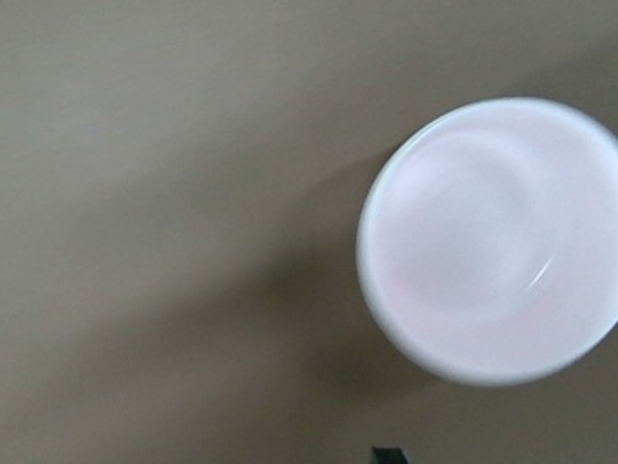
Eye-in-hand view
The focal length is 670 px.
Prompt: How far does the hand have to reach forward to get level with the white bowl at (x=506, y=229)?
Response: about 16.0 centimeters

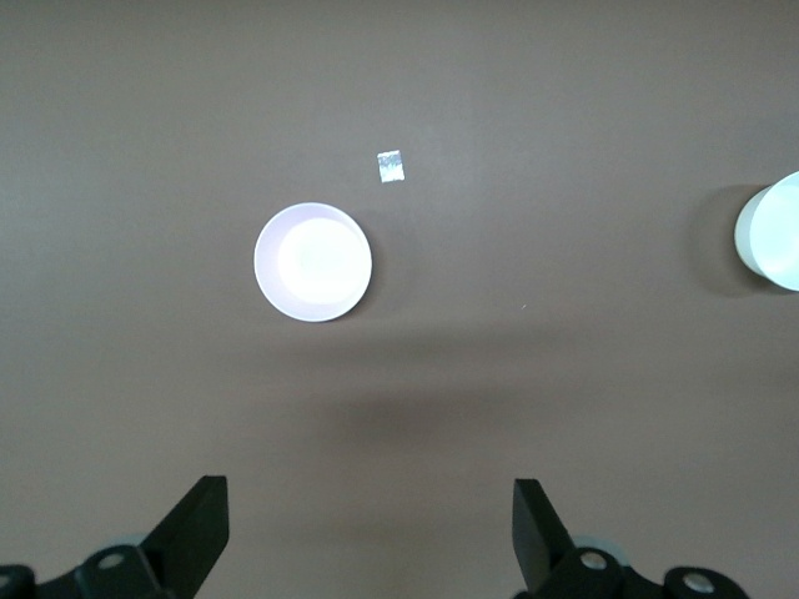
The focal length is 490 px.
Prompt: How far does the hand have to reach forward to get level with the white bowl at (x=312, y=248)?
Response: about 36.5 centimeters

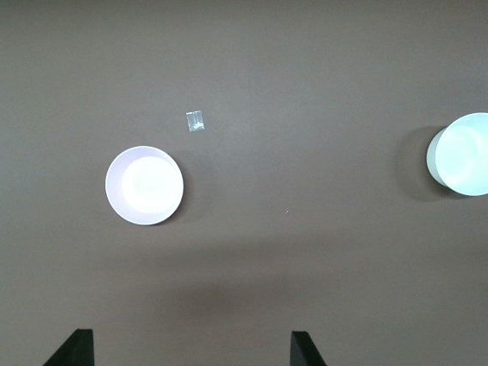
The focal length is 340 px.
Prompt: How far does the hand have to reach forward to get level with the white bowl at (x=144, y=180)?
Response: about 38.5 centimeters

